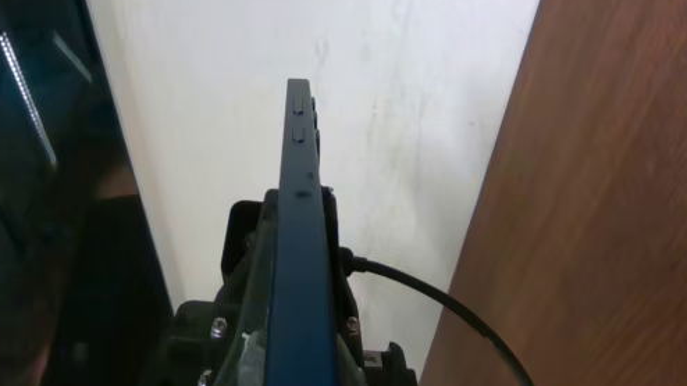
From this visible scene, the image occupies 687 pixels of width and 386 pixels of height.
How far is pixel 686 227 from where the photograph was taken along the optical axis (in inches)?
12.25

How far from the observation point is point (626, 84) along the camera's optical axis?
342 mm

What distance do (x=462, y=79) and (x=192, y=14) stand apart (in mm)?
259

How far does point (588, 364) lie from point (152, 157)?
1.439 ft

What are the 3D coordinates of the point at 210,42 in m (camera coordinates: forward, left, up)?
(0.366, 0.111, 0.126)

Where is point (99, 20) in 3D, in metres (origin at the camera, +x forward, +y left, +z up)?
(0.337, 0.192, 0.136)

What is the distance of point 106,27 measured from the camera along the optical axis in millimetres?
343

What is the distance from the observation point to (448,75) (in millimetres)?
443

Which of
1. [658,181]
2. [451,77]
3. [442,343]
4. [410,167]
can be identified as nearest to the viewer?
[658,181]

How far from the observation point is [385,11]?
38.8cm

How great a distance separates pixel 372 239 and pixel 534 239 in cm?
18.4

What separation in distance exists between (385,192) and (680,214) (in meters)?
0.270

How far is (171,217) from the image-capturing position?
18.46 inches

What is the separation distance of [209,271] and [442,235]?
295 mm

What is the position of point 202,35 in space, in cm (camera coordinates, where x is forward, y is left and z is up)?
(36.1, 11.6, 13.0)

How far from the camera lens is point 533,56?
0.436 meters

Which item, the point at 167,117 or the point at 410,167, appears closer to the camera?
the point at 167,117

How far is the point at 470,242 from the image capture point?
1.930ft

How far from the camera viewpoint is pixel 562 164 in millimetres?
416

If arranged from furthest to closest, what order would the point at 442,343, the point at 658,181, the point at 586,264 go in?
the point at 442,343
the point at 586,264
the point at 658,181

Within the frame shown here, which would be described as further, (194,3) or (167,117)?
(167,117)

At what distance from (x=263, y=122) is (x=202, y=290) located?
248 mm

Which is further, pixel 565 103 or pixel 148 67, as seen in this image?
pixel 565 103
